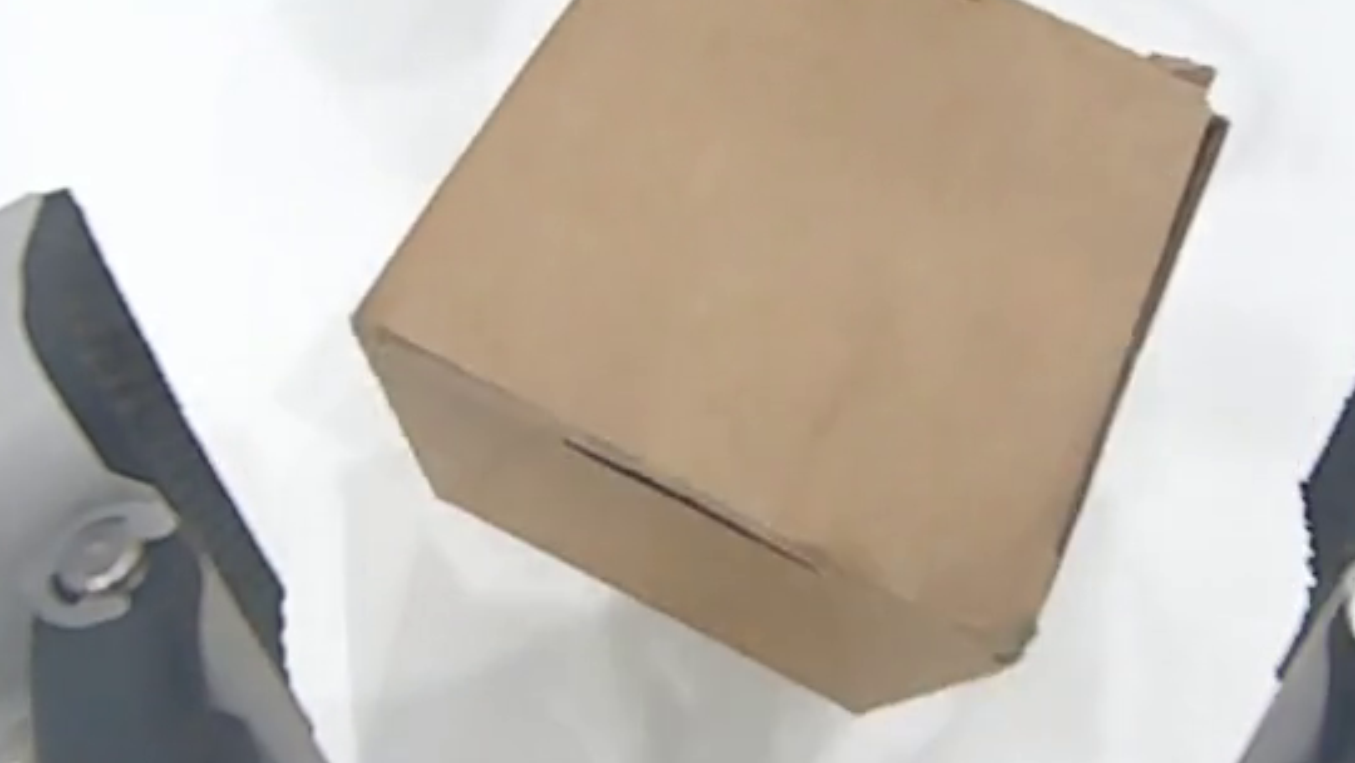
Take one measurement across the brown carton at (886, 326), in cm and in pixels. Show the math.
Physical span ≈ 7.9 cm
Endpoints: (475, 143), (1108, 425)
Span in pixels = √((1108 - 475)² + (425 - 143)²) = 693 px
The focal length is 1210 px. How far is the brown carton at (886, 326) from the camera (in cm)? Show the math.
Depth = focal length · physical span / span in pixels = 1210 · 7.9 / 693 = 13.8 cm
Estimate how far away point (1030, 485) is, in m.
0.131
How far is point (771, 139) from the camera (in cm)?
14.3
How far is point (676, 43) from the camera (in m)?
0.148
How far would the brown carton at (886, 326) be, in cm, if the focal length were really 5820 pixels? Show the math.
Depth = focal length · physical span / span in pixels = 5820 · 7.9 / 693 = 66.3 cm
